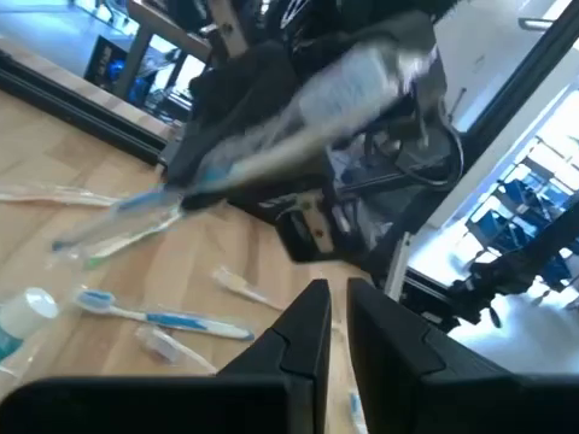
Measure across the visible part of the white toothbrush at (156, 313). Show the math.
Real size: about 17.9 cm
Opposite edges: (76, 297), (253, 333)
Size in the image = sqrt((253 - 76)^2 + (333 - 297)^2) = 181 px
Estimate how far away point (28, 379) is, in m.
0.274
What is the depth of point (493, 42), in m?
3.924
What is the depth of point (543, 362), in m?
3.230
